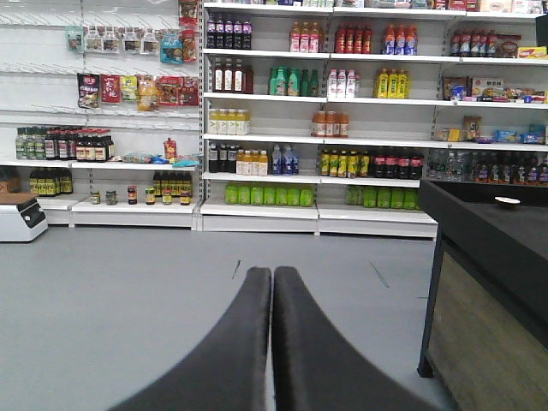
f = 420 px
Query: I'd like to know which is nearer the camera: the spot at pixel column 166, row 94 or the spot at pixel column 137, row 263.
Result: the spot at pixel column 137, row 263
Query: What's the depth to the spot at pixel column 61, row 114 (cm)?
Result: 325 centimeters
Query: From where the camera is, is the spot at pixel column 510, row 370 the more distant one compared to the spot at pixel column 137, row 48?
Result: no
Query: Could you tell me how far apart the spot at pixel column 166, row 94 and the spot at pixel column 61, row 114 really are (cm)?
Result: 82 centimeters
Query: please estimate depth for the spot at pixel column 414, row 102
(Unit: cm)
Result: 293 centimeters
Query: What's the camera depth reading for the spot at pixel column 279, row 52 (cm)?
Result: 291 centimeters
